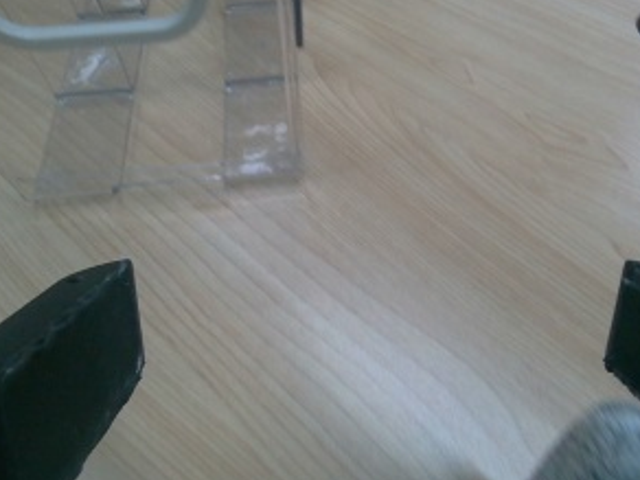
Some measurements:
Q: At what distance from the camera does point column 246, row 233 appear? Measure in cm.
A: Approximately 23.8 cm.
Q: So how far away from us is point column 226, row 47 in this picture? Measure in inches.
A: Approximately 12.4 in.
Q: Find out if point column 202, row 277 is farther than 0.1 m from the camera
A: Yes.
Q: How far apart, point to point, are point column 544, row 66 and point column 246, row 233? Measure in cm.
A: Approximately 21.4 cm.
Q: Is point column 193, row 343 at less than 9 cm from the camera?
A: No.
